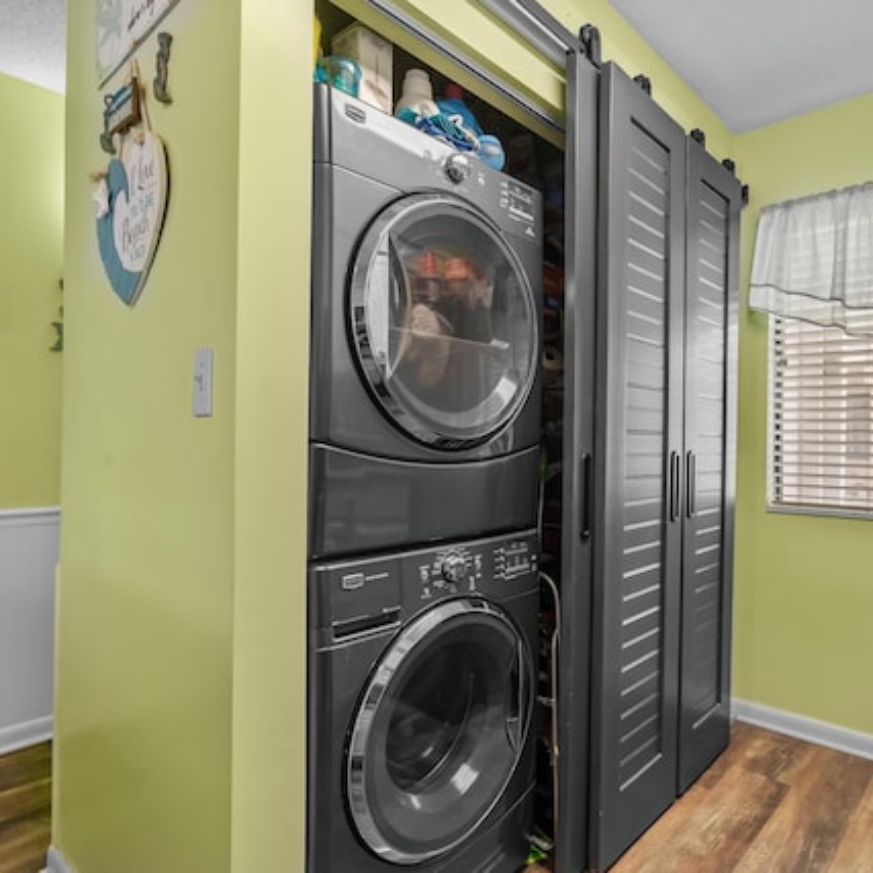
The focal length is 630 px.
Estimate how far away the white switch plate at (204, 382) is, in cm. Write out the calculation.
Edges: (203, 347), (202, 417)
Physical span ≈ 12.9 cm
Span in the image = √((203 - 202)² + (417 - 347)²) = 70 px
Distance from the camera = focal length × physical span / span in the image = 630 × 12.9 / 70 = 116.1 cm
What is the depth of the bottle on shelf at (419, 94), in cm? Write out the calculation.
Edges: (415, 68), (415, 121)
Physical span ≈ 12.9 cm
Span in the image = 121 - 68 = 53 px
Distance from the camera = focal length × physical span / span in the image = 630 × 12.9 / 53 = 153.3 cm
